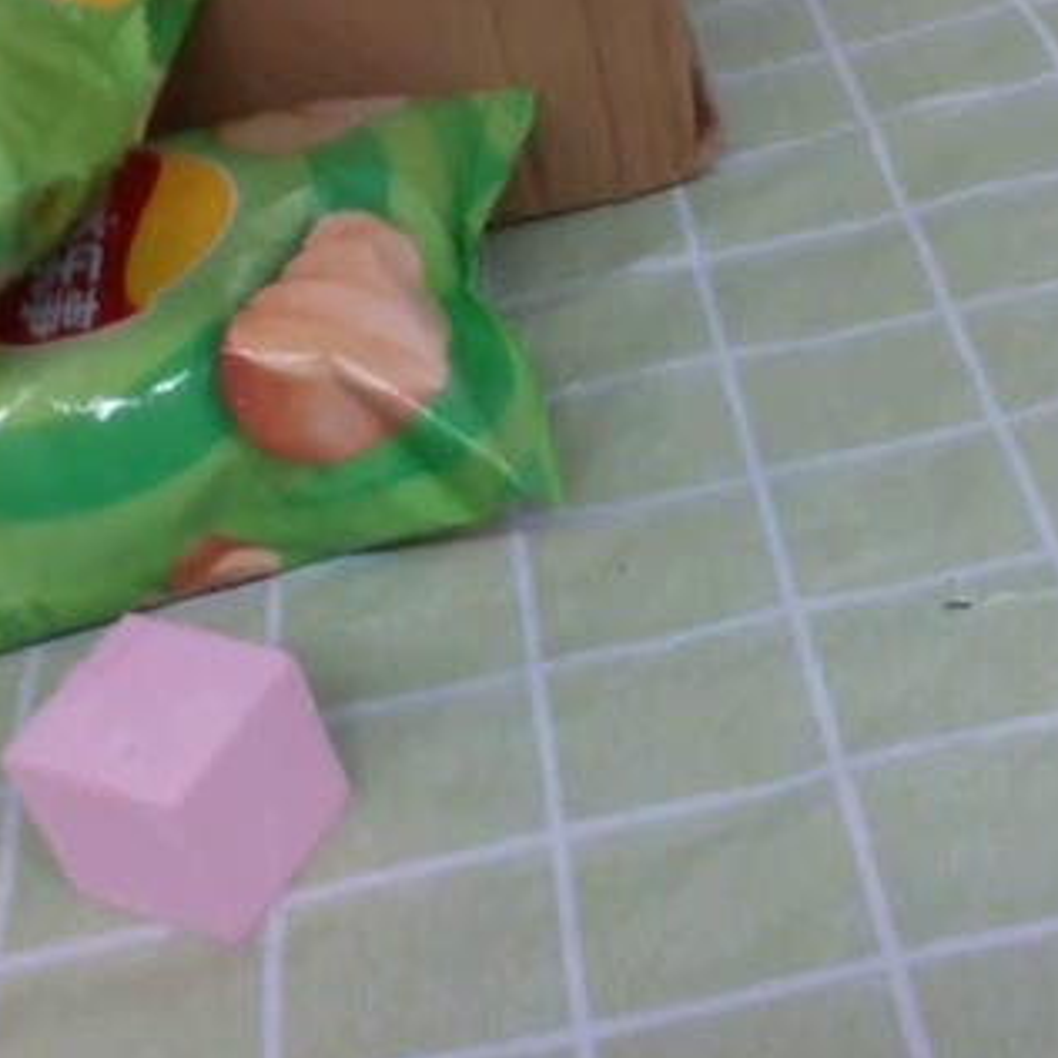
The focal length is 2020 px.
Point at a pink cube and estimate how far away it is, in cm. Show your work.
Location: (182, 771)
Endpoints: (70, 676), (299, 866)
Size in the image = sqrt((299 - 70)**2 + (866 - 676)**2) = 298 px
Actual size ~ 4.9 cm
Depth = focal length * actual size / size in the image = 2020 * 4.9 / 298 = 33.2 cm
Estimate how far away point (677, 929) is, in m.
0.317
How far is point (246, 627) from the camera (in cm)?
38.7
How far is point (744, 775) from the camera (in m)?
0.338
